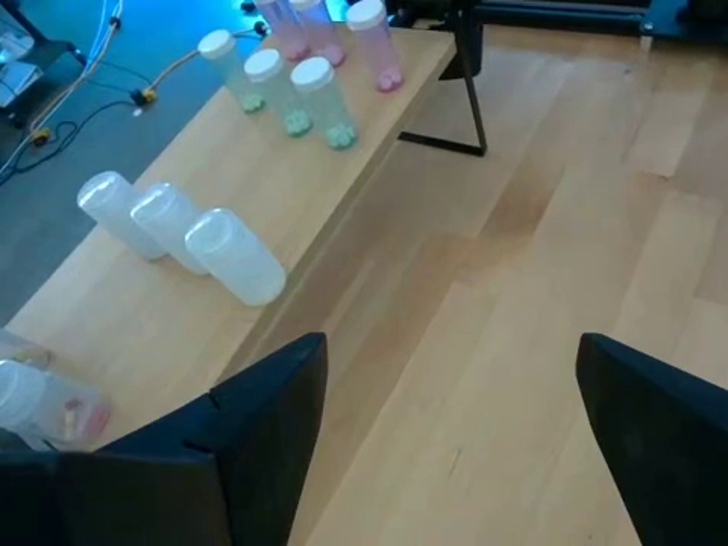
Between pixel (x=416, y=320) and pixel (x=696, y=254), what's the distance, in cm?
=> Approximately 24.3 cm
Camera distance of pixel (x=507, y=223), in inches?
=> Approximately 18.2 in
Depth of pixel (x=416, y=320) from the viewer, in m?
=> Approximately 0.440 m
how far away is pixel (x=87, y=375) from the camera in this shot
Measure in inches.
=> Approximately 13.1 in
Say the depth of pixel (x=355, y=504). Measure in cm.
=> Approximately 37.6 cm
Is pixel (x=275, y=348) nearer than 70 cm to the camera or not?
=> Yes
